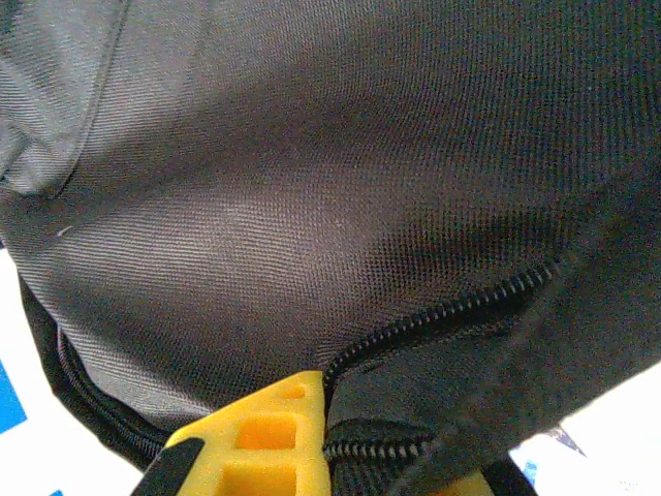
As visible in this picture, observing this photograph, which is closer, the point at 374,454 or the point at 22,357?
the point at 374,454

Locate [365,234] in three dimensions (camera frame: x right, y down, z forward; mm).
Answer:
(10, -4, 114)

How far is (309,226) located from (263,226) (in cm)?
1.6

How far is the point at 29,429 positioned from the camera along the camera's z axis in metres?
0.63

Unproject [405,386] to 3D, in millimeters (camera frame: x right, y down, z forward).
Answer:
(15, 26, 76)

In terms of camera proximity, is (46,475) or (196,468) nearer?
(196,468)

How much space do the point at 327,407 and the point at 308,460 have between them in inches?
0.65

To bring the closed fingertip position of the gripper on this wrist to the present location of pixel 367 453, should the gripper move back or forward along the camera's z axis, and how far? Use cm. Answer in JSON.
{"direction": "back", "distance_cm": 3.4}

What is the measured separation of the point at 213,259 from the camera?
0.13 metres

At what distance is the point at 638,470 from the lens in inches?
7.31

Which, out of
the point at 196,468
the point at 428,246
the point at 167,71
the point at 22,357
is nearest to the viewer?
the point at 196,468

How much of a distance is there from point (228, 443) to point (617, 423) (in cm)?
19.9

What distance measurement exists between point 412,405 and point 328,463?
1.9 centimetres

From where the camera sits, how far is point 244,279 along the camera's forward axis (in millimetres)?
129

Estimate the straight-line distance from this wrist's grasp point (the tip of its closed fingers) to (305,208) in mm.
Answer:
54

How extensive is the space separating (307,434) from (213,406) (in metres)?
0.08

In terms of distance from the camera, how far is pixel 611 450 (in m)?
0.19

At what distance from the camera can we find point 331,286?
116 millimetres

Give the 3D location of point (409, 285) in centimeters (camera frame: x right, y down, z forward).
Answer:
(2.2, 1.0, 10.8)

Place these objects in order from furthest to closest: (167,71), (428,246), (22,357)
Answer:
(22,357), (167,71), (428,246)

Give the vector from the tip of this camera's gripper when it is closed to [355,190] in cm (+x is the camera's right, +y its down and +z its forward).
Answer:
(0.7, -5.0, 2.3)

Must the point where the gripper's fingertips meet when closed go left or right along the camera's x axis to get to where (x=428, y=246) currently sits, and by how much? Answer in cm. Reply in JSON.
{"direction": "right", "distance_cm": 2.5}

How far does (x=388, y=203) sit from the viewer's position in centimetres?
11.2

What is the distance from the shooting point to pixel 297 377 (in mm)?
87

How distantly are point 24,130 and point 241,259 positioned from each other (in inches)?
5.55

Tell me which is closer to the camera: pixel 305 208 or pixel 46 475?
pixel 305 208

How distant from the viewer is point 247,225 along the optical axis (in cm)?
12.9
